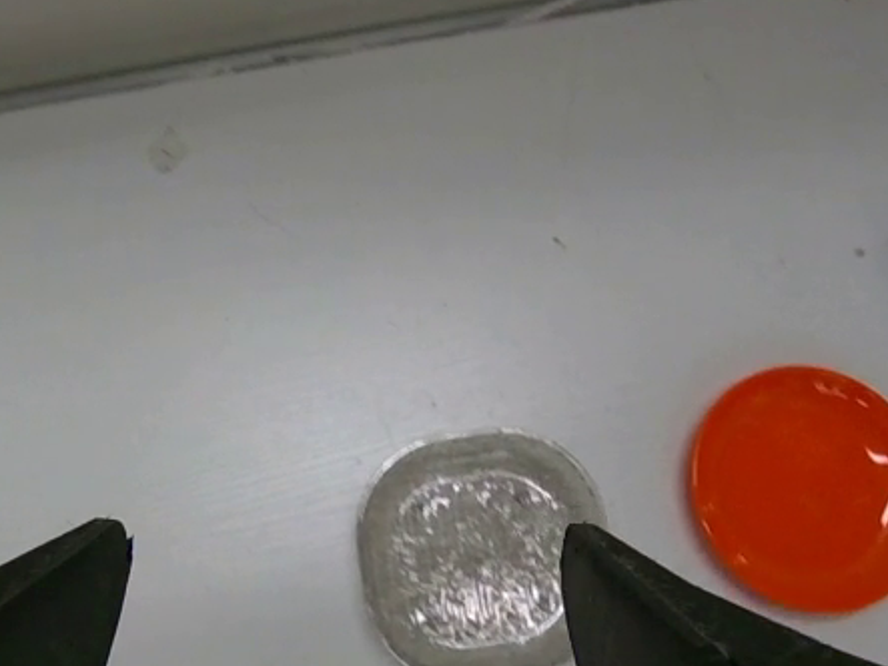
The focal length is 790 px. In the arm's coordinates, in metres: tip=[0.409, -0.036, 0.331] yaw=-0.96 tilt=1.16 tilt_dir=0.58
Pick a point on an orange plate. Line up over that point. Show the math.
Orange plate: pixel (812, 488)
Spot straight below the gripper: (326, 627)
Error right in the image ≈ 0.297 m
Error up in the image ≈ 0.085 m
Image right, in the arm's axes = (cos(yaw), sin(yaw)) = (cos(-0.96), sin(-0.96)) = (0.574, -0.819)
Image up, in the arm's axes = (-sin(yaw), cos(yaw)) = (0.819, 0.574)
Move = error right · image right + error up · image up = 0.297 · (0.574, -0.819) + 0.085 · (0.819, 0.574) = (0.240, -0.194) m
New position = tip + move = (0.409, -0.036) + (0.240, -0.194) = (0.649, -0.230) m
Length of the move = √(0.240² + (-0.194)²) = 0.309 m
Already lined up (within 0.02 m)? 0.309 ≥ 0.02, so no
